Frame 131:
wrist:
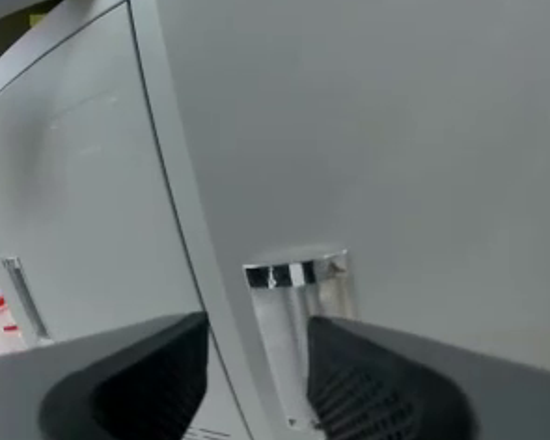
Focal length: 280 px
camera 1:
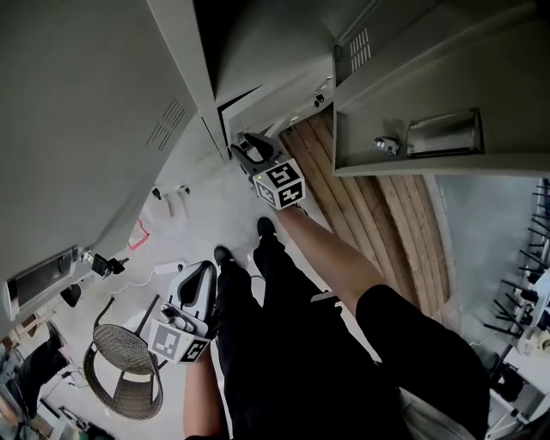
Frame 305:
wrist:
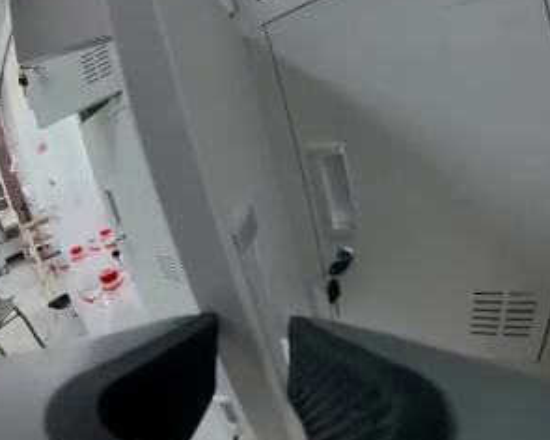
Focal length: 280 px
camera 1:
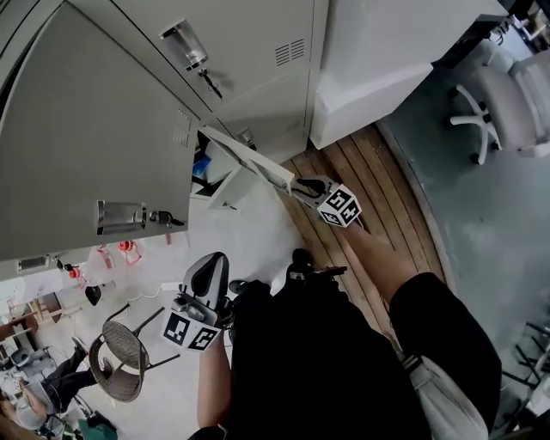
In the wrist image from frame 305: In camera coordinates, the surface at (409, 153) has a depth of 25.3 cm.
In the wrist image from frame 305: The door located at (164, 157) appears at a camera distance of 8.9 cm.
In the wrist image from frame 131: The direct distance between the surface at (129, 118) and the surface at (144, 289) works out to 11.3 cm.
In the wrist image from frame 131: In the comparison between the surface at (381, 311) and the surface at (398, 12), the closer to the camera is the surface at (398, 12).
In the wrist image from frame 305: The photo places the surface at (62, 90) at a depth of 46.7 cm.
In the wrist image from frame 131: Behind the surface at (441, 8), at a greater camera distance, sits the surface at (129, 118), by 5.7 cm.
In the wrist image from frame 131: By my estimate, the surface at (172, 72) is 12.3 cm from the camera.
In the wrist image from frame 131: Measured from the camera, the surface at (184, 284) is 17.1 cm away.
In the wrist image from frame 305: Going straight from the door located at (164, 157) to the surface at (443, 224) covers 26.9 cm.
